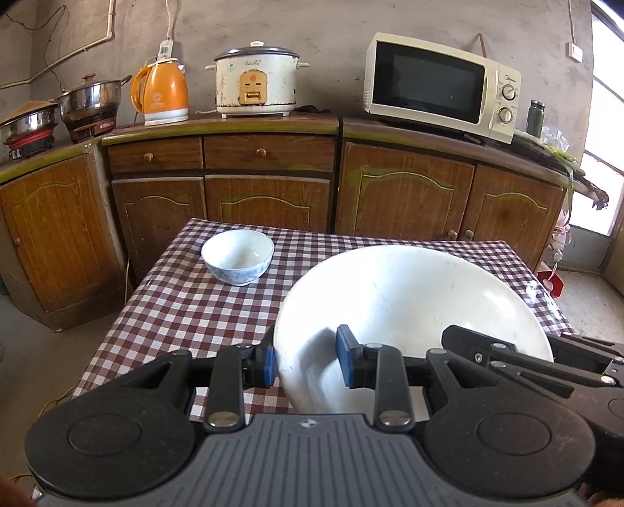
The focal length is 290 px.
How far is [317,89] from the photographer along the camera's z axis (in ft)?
3.325

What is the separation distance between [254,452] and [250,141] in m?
0.772

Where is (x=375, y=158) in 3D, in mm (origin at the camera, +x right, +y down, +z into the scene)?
(169, -274, 700)

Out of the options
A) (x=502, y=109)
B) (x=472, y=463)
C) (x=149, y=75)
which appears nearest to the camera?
(x=472, y=463)

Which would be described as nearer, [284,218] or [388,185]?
[388,185]

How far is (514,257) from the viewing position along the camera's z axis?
25.41 inches

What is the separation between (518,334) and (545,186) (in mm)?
847

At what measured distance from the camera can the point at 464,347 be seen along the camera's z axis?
14.4 centimetres

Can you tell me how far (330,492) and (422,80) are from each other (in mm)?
857

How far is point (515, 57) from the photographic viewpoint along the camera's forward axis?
2.565 ft

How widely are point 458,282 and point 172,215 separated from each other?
87.3 cm

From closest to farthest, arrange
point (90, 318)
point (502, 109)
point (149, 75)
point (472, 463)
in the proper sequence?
point (472, 463) < point (502, 109) < point (149, 75) < point (90, 318)

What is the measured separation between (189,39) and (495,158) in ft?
4.198

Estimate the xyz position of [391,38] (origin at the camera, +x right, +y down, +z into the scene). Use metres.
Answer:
(0.215, -0.598, 0.570)

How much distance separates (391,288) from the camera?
0.182m

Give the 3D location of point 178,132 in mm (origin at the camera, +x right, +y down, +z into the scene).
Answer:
(-372, -374, 698)

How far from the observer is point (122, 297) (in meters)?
0.996

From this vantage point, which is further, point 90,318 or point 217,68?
point 90,318

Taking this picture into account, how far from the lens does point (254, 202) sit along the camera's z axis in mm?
807

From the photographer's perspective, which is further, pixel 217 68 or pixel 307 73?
pixel 307 73

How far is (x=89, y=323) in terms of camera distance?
3.014 feet

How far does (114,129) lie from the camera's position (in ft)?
2.820

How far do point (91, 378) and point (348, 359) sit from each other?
0.394 metres
